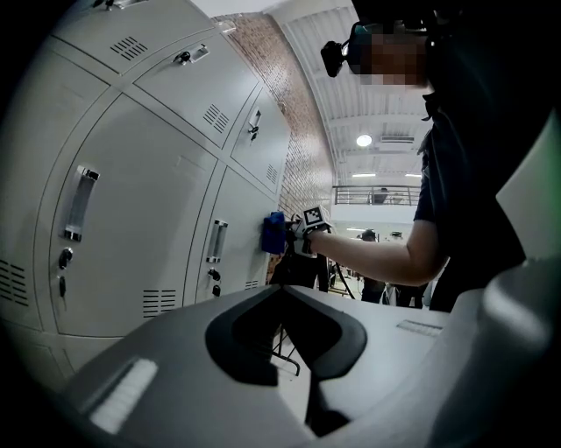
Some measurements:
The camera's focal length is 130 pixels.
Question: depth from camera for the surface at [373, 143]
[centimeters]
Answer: 373 centimeters

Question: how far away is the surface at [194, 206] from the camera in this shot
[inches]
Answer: 10 inches

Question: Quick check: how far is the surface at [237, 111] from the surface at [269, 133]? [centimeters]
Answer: 18 centimeters

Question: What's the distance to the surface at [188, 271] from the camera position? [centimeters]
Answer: 24 centimeters

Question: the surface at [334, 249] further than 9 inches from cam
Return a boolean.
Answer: true

